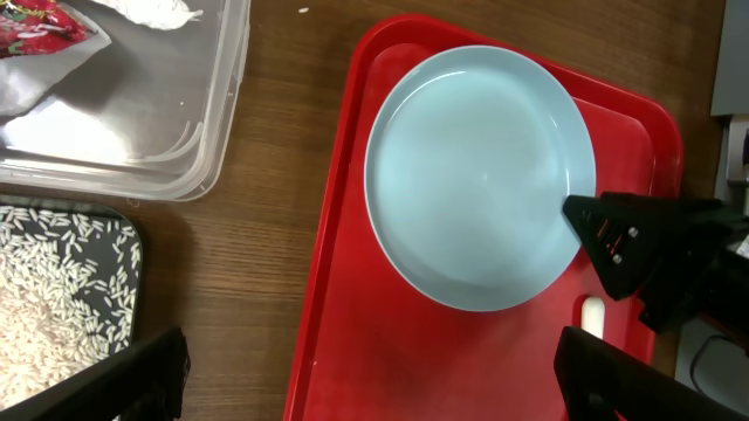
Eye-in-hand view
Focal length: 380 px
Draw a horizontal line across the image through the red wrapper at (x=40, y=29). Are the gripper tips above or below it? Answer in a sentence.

The gripper tips appear below the red wrapper at (x=40, y=29) in the image.

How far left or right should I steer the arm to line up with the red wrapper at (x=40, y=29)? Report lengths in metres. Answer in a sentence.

Centering the tool tip on the red wrapper at (x=40, y=29) calls for a sideways translation of 0.155 metres left.

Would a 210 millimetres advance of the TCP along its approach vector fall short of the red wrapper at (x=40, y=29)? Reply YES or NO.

NO

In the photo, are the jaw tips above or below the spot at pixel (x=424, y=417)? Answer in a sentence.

In the photo, the jaw tips are above the spot at pixel (x=424, y=417).

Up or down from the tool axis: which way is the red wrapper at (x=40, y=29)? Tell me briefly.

It's up.

